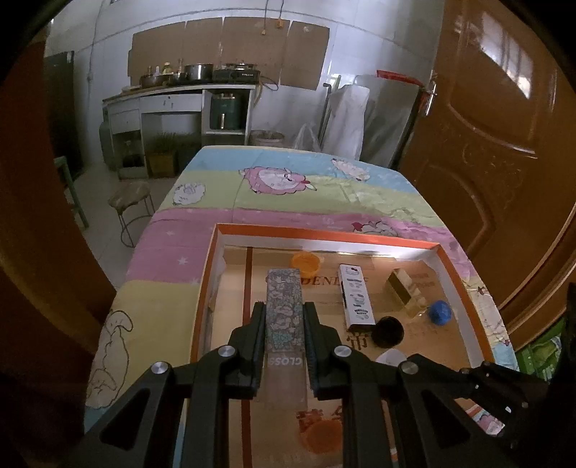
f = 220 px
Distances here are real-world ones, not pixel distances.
If I drew a straight line from point (220, 257) to point (225, 287), how long would it be? The distance of point (220, 257) from point (225, 287) is about 4cm.
What's the camera depth reading for point (324, 418)? The estimated depth of point (324, 418) from the camera is 13cm.
how much farther is point (122, 334) compared to point (282, 348) Relative to point (282, 348), point (122, 334) is further back by 5cm.
Point (324, 418) is how far from point (282, 348)? The real-world distance between point (282, 348) and point (324, 418) is approximately 9cm.
How far into the scene is point (277, 142), counting from the camera? The distance from the camera to point (277, 142) comes out to 157cm.
Measured from the camera, is point (225, 287) farther than point (307, 352)? Return a boolean. True
